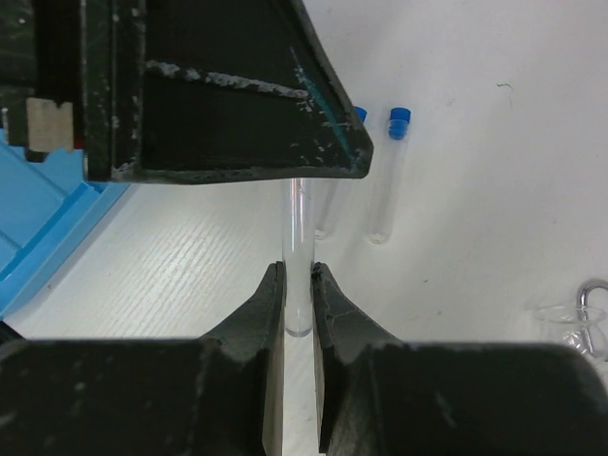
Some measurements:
how far is the point at (357, 103) from the point at (421, 163) in real life
Tell me briefly.
=> It comes to 5.6 cm.
For this image, determine the depth of the point at (401, 295). Tell me briefly.
=> 23.0 cm, roughly.
What is the Euclidean distance between the point at (401, 295) and the point at (395, 22)? Tell me briefly.
=> 17.6 cm
How far does the point at (570, 43) lie from the point of view of this shot? Tell me briefly.
=> Its depth is about 24.4 cm.
I'm checking: the point at (603, 314) further than 9 cm from the camera? Answer yes or no.
=> yes
